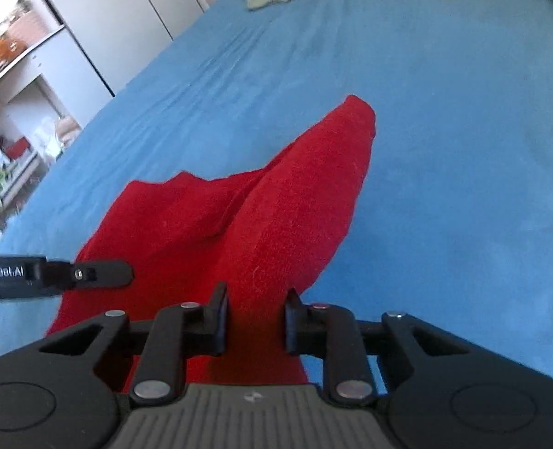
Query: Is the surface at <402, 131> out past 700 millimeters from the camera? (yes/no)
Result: No.
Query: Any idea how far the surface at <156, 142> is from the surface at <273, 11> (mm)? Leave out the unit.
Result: 645
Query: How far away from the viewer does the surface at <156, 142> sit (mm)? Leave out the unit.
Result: 518
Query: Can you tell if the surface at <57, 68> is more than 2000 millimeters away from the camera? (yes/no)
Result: No.
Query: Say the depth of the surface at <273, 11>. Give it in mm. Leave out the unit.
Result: 879
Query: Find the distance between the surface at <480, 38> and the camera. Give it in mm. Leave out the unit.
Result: 380
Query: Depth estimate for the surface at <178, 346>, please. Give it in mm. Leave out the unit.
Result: 73
